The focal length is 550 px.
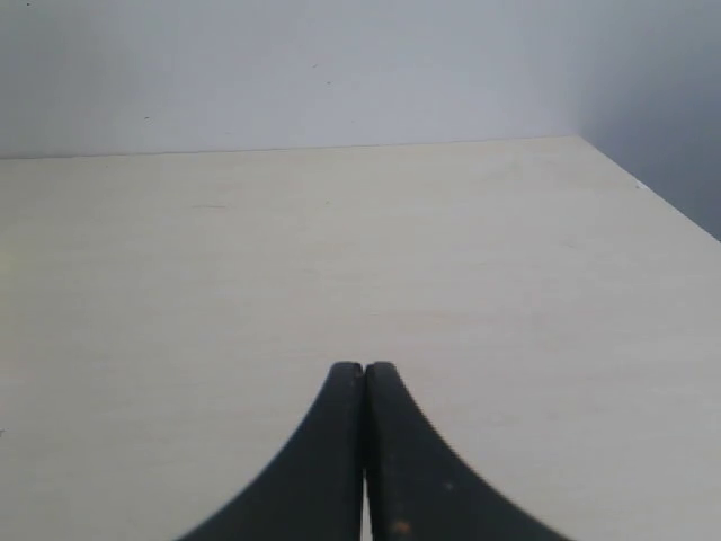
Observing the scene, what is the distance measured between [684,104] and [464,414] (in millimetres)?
583

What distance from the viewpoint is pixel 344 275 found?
45.3 centimetres

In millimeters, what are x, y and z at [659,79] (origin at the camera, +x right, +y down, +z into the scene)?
(367, -207, 685)

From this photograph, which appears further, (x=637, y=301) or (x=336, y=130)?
(x=336, y=130)

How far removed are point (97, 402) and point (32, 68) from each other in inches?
15.39

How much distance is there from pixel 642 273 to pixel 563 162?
0.217 metres

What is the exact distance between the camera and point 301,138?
0.651 meters

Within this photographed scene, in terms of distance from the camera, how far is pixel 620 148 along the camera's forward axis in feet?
2.414

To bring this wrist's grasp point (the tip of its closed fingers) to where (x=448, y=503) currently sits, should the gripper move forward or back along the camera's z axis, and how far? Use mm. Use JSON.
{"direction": "back", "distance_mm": 54}

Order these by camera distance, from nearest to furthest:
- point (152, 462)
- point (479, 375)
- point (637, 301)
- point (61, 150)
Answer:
point (152, 462) < point (479, 375) < point (637, 301) < point (61, 150)

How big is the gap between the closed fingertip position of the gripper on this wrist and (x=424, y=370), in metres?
0.257

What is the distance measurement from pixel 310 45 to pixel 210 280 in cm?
28.9

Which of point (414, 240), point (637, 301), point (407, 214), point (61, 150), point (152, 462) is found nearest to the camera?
point (152, 462)

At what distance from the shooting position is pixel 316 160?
25.02 inches

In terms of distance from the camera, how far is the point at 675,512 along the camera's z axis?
29.1 cm

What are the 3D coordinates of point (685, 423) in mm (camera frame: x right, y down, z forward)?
(198, 106, 341)

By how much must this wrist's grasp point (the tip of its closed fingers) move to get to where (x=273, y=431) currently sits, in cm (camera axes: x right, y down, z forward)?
(-5.2, 7.3, 20.5)

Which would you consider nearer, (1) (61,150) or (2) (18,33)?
(2) (18,33)

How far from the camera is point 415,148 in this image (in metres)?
0.671

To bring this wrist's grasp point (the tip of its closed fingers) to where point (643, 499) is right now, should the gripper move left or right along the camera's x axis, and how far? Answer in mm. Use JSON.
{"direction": "right", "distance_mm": 149}

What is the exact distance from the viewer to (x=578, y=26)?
62.7 centimetres

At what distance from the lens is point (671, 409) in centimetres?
34.9

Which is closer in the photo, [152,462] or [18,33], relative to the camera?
[152,462]

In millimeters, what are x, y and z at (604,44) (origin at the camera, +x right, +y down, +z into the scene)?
(283, -235, 645)

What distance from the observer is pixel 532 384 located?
36.2cm

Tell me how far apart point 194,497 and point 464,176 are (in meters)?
0.432

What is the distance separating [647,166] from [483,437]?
58.2 centimetres
